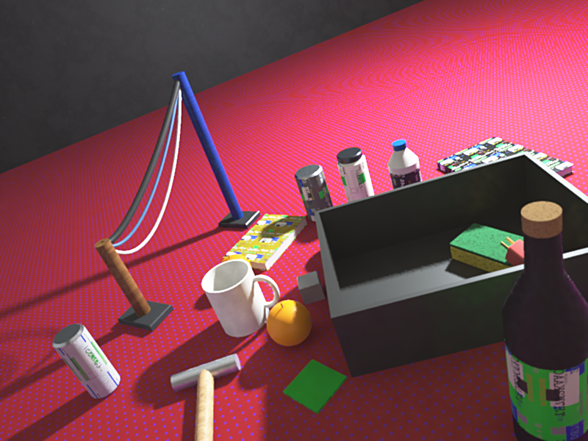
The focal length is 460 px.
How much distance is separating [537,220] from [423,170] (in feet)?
2.58

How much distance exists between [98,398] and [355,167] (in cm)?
66.5

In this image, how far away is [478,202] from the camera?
2.853 feet

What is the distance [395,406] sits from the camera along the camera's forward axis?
2.003 ft

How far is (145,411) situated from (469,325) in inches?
20.34

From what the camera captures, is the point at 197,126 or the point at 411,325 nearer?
the point at 411,325

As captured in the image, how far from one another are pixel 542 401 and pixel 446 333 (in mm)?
189

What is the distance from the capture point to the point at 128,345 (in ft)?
2.95

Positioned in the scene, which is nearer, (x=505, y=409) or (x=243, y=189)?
(x=505, y=409)

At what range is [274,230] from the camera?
1.07 m

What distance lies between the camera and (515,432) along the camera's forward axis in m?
0.53

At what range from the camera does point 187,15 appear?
2.68m

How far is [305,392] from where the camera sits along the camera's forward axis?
2.200 feet

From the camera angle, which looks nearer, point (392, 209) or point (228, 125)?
point (392, 209)

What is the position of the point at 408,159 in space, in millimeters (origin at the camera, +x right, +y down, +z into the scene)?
(239, -128, 960)

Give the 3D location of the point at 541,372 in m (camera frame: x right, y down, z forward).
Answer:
(0.231, 0.142, 0.430)

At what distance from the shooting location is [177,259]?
1129mm
